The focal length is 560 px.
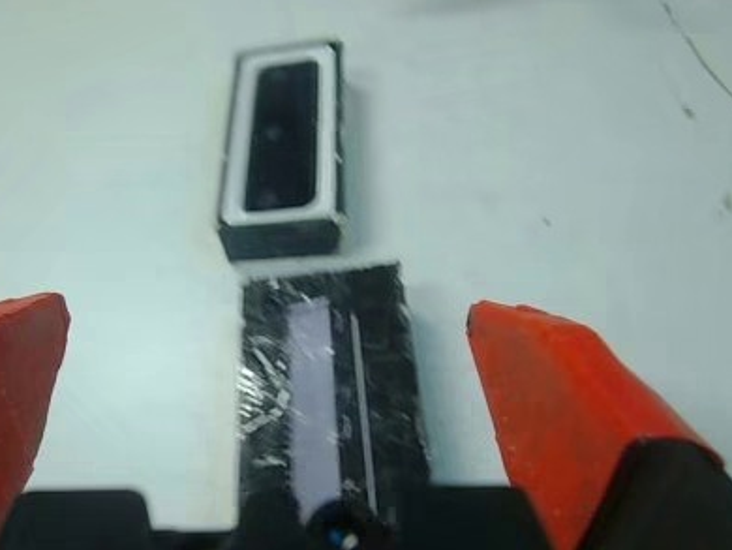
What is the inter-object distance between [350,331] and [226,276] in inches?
2.82

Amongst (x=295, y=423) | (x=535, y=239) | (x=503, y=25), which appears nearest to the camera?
(x=295, y=423)

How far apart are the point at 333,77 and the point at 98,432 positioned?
18.5cm

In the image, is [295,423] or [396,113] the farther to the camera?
[396,113]

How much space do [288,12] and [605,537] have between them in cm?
34.1

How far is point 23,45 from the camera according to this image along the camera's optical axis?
1.157ft

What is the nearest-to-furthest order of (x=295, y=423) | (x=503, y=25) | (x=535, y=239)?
1. (x=295, y=423)
2. (x=535, y=239)
3. (x=503, y=25)

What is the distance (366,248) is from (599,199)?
0.09 meters

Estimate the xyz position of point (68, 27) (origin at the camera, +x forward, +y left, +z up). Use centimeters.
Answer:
(36.1, 18.9, 15.8)

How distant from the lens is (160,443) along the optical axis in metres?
0.18

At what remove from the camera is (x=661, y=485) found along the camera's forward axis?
7.6cm

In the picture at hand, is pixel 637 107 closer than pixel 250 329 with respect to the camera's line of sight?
No

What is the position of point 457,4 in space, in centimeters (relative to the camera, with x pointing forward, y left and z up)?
(34.3, -4.7, 14.4)

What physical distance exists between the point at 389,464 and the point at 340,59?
0.20 meters

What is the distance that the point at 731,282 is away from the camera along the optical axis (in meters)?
0.22

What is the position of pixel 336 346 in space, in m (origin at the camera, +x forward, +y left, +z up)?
(0.184, 0.009, -0.023)

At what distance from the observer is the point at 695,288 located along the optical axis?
8.69 inches

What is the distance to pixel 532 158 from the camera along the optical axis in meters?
0.27

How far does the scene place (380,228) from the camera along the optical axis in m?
0.25

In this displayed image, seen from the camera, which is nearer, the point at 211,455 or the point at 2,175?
the point at 211,455

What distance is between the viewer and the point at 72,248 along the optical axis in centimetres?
24.5

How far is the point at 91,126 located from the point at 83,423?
0.18 m

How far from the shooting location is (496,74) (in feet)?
0.99
